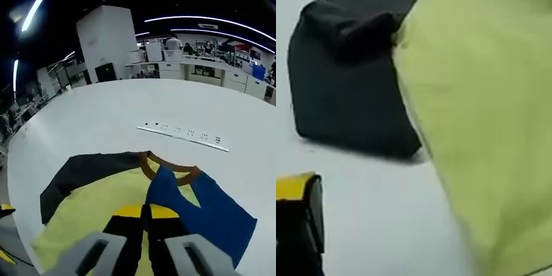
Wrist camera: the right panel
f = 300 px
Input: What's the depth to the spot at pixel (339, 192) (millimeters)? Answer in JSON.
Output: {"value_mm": 216}
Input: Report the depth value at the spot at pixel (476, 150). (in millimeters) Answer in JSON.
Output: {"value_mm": 226}
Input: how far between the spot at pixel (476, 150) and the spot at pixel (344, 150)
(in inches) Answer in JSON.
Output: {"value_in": 4.0}
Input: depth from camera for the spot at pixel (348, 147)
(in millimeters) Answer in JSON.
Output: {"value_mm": 236}
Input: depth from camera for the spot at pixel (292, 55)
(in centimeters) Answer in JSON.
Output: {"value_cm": 29.1}
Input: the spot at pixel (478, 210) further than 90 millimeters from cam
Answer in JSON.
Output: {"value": true}
